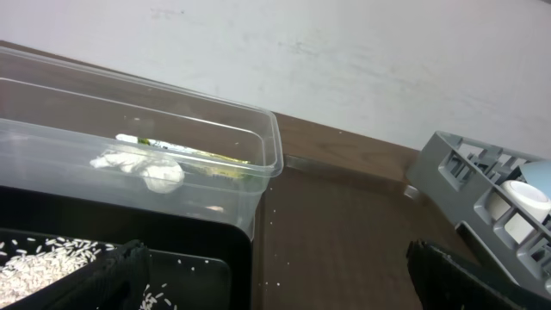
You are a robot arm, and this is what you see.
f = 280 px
Would you say the black tray at 40,215 is left or right of the gripper? -> left
How far must the end effector move forward until its tips are level with the black tray at 40,215? Roughly is fine. -> about 120mm
